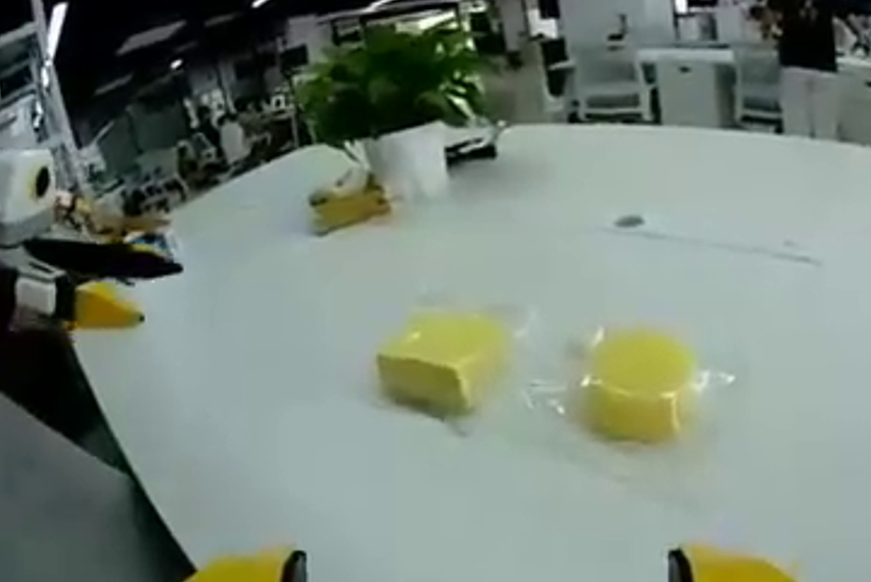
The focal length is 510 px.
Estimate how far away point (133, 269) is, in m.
0.332
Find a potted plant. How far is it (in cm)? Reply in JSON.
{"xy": [382, 97], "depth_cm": 74.6}
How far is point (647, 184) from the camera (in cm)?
74.8
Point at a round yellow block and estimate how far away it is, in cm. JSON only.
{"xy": [640, 387], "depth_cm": 31.7}
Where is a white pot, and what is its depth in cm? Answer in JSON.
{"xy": [404, 158], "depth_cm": 85.2}
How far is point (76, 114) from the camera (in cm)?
391.7
